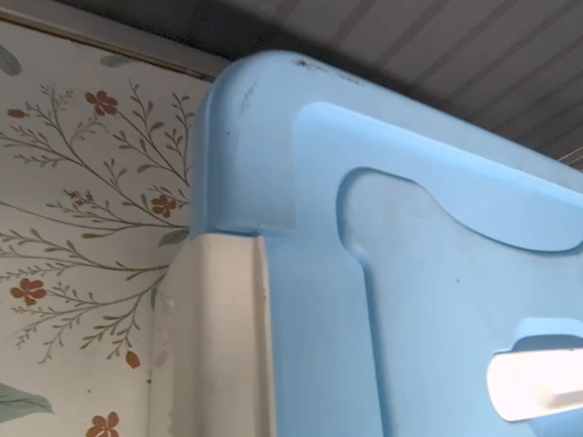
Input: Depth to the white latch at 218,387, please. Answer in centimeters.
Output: 12.0 cm.
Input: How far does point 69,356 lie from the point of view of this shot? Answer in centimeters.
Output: 26.6 cm.
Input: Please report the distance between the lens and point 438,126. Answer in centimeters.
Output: 19.7 cm.
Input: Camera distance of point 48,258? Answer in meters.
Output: 0.279 m.
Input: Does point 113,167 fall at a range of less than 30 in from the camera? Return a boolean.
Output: True
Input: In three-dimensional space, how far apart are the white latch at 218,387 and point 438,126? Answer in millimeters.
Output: 140 mm.
